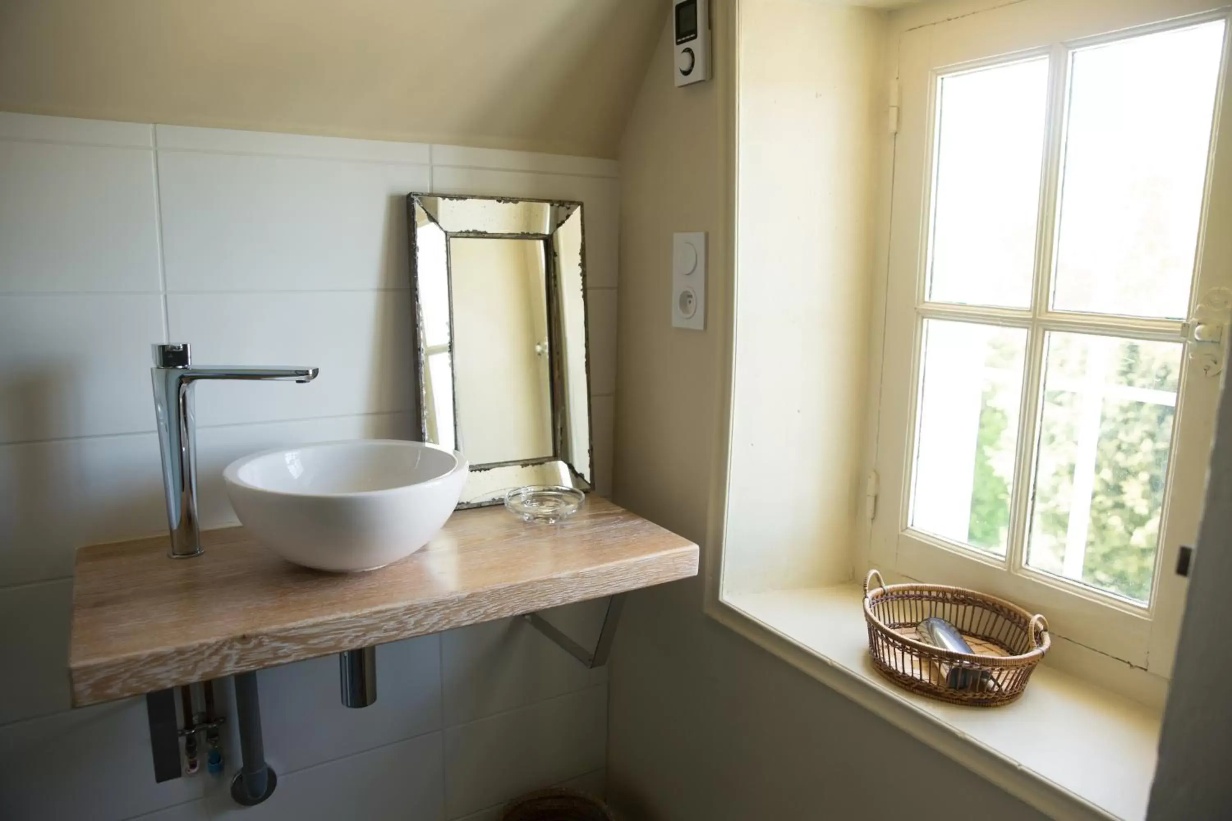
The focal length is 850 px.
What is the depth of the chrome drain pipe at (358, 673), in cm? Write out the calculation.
Edge pixels: (357, 649), (359, 708)
Actual span ≈ 9.5 cm
Apparent span = √((359 - 357)² + (708 - 649)²) = 59 px
Depth = focal length · actual span / apparent span = 850 · 9.5 / 59 = 136.9 cm
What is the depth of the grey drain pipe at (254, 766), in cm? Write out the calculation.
Edge pixels: (255, 671), (251, 806)
Actual span ≈ 21.5 cm
Apparent span = √((255 - 251)² + (806 - 671)²) = 135 px
Depth = focal length · actual span / apparent span = 850 · 21.5 / 135 = 135.4 cm
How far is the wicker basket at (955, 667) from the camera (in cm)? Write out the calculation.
Edge pixels: (862, 601), (1049, 649)
Actual span ≈ 27.8 cm
Apparent span = √((1049 - 862)² + (649 - 601)²) = 193 px
Depth = focal length · actual span / apparent span = 850 · 27.8 / 193 = 122.4 cm
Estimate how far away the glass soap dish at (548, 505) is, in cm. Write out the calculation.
Edge pixels: (504, 503), (582, 503)
Actual span ≈ 14.1 cm
Apparent span = 582 - 504 = 78 px
Depth = focal length · actual span / apparent span = 850 · 14.1 / 78 = 153.7 cm
